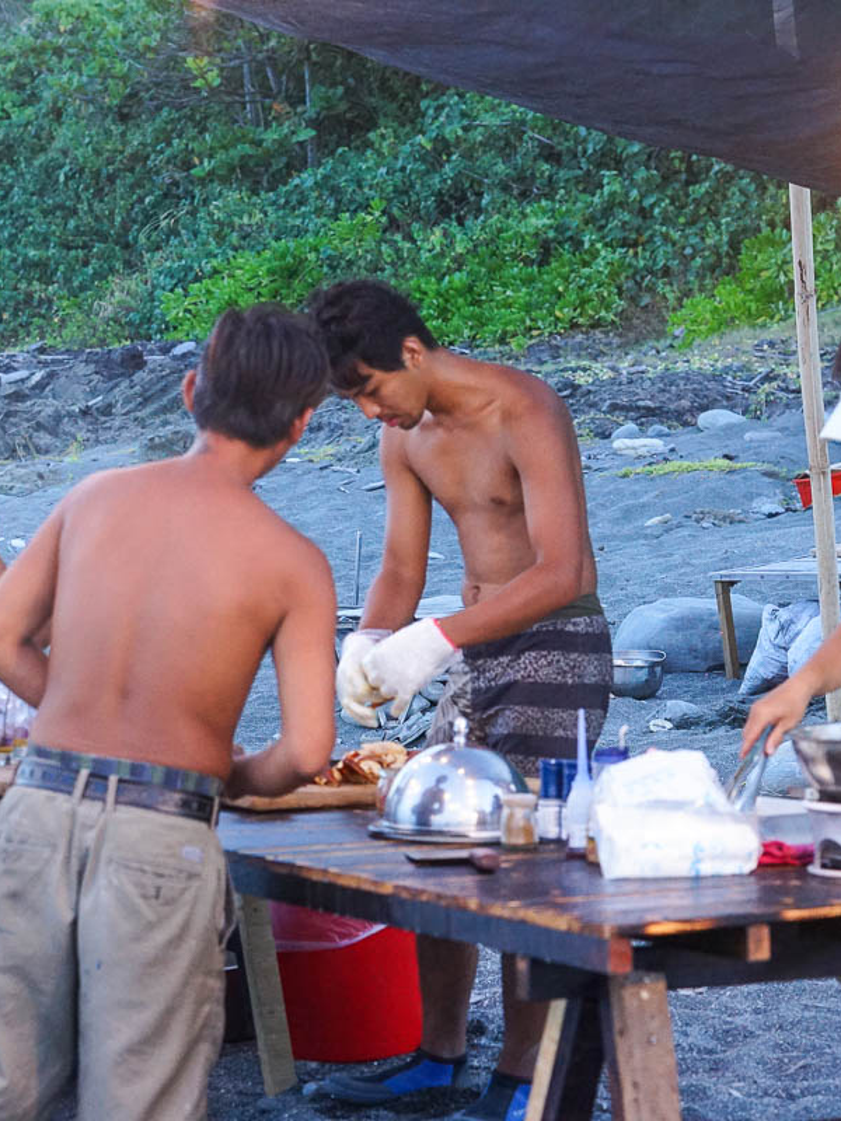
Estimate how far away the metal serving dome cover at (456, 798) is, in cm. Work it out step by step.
Endpoints: (386, 790), (525, 790)
True size: about 25.4 cm
Apparent size = 525 - 386 = 139 px
Focal length: about 1880 px
Distance = focal length * true size / apparent size = 1880 * 25.4 / 139 = 343.5 cm
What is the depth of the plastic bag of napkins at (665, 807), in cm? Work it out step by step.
Endpoints: (589, 833), (759, 833)
True size: about 26.3 cm
Apparent size = 759 - 589 = 170 px
Distance = focal length * true size / apparent size = 1880 * 26.3 / 170 = 290.8 cm
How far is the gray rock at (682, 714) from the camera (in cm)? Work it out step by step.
Endpoints: (652, 716), (714, 715)
True size: about 28.2 cm
Apparent size = sqrt((714 - 652)^2 + (716 - 715)^2) = 62 px
Distance = focal length * true size / apparent size = 1880 * 28.2 / 62 = 855.1 cm
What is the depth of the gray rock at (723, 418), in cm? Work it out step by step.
Endpoints: (697, 427), (743, 416)
True size: about 35.4 cm
Apparent size = sqrt((743 - 697)^2 + (427 - 416)^2) = 47 px
Distance = focal length * true size / apparent size = 1880 * 35.4 / 47 = 1416.0 cm
